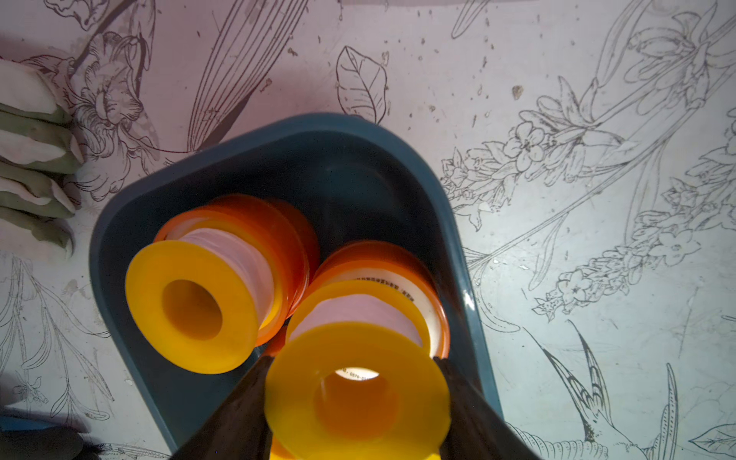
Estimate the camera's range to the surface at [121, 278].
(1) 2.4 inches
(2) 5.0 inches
(2) 5.0 inches
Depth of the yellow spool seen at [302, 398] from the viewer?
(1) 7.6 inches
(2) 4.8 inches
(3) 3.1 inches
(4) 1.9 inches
(3) 3.1 inches
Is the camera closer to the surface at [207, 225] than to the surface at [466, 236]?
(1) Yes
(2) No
(1) Yes
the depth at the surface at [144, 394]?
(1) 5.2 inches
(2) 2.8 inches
(1) 5.2 inches
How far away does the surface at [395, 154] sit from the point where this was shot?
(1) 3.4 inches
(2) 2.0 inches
(1) 3.4 inches
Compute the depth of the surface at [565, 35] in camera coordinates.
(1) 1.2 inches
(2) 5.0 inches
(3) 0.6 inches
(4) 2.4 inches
(2) 5.0 inches
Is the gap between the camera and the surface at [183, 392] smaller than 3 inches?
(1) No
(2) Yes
(1) No
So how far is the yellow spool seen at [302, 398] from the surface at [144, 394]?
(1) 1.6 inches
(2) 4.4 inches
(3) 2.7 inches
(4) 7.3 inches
(2) 4.4 inches
